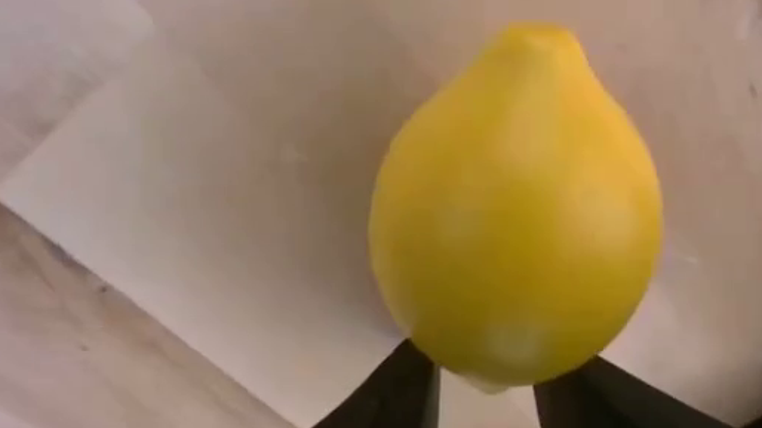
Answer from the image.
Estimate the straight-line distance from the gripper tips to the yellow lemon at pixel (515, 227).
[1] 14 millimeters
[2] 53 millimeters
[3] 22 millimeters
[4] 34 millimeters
2
